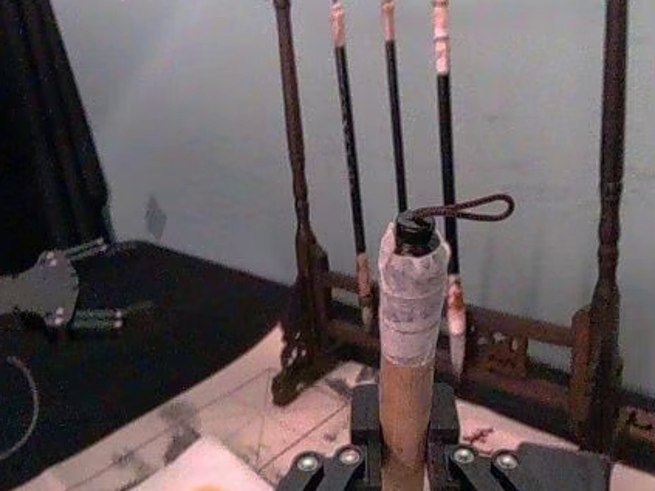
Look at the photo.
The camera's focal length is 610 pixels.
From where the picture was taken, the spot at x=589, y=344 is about 369 millimeters away.
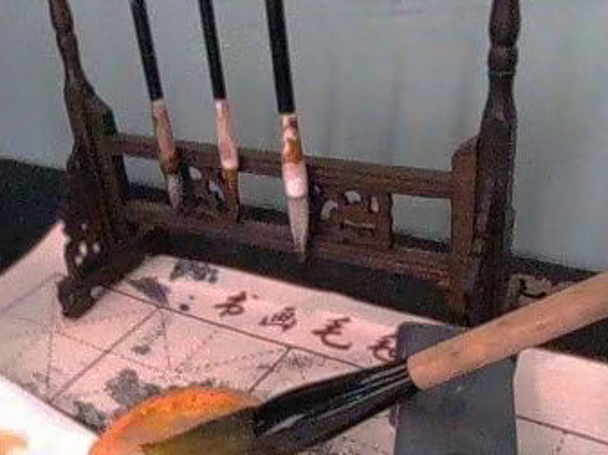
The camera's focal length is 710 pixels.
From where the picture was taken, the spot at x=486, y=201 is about 322 millimeters away.
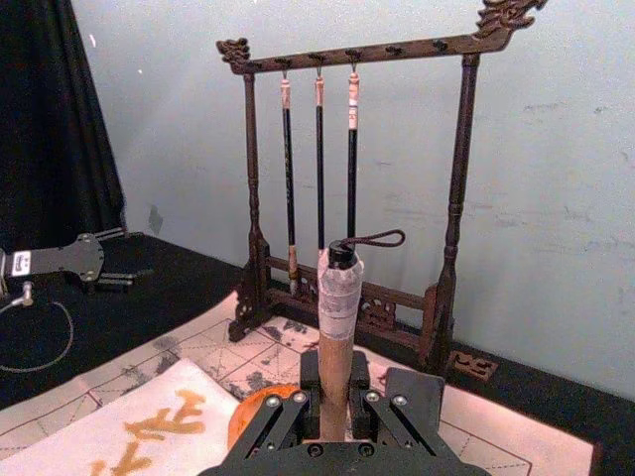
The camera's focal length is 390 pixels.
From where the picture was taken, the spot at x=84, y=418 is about 391 millimeters away.
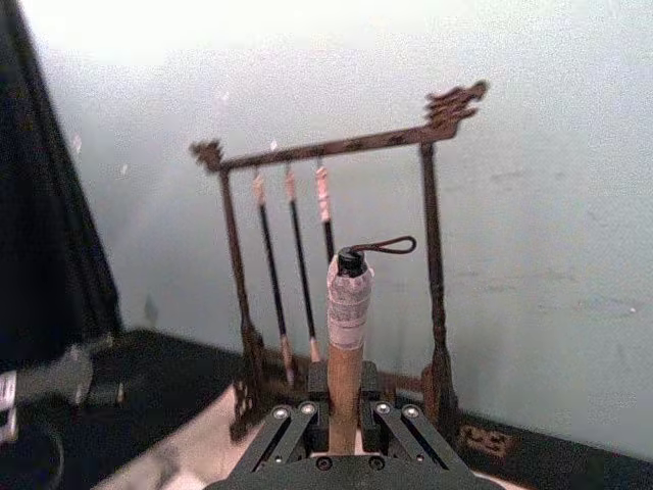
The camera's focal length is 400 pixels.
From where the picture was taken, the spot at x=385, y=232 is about 507 millimeters away.
